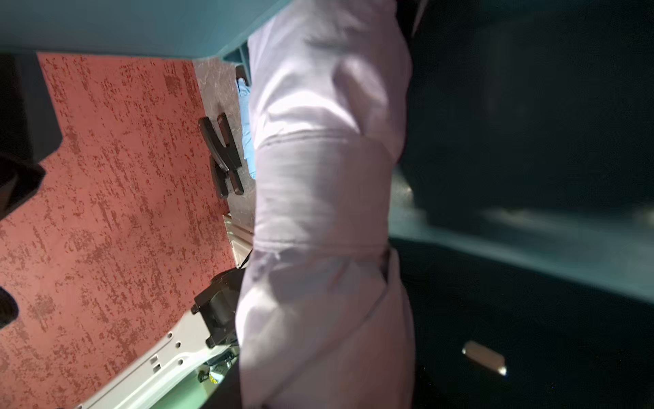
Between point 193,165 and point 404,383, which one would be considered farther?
point 193,165

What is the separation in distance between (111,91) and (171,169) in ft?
0.56

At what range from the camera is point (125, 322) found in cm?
50.8

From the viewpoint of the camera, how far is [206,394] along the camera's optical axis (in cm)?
32.3

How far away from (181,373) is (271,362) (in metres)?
0.30

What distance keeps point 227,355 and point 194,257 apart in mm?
372

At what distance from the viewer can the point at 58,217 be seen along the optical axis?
0.42 metres

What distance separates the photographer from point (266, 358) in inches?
2.63

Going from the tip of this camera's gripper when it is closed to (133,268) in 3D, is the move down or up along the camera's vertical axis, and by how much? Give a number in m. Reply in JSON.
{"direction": "down", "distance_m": 0.089}

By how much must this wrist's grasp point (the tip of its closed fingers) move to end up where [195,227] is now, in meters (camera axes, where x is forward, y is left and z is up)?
(0.492, 0.328, -0.015)

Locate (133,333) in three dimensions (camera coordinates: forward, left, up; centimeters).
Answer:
(52.0, 43.0, -28.1)

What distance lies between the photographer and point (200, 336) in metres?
0.29

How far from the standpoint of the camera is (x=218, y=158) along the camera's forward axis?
43.9 cm

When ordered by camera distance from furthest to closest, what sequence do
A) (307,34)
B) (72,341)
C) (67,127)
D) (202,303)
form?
(72,341), (67,127), (202,303), (307,34)

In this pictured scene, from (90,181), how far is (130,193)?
0.212ft

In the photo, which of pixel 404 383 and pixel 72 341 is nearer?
pixel 404 383

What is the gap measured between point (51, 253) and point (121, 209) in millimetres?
122

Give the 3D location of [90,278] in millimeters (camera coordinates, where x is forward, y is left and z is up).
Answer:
(461, 469, -147)

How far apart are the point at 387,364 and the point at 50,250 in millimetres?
628

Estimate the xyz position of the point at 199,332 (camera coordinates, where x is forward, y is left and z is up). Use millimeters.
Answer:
(290, 157, -156)

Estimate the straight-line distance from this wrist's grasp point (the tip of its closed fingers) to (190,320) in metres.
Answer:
0.28

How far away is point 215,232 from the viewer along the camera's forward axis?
62.4 cm

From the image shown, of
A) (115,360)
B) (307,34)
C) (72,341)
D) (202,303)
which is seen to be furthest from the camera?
(115,360)

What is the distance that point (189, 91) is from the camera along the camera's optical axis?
21.49 inches

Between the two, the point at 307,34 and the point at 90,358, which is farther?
the point at 90,358

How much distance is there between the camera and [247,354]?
0.229 ft

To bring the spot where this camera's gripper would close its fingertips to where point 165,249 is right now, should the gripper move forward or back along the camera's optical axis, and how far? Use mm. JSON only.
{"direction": "forward", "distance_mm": 451}
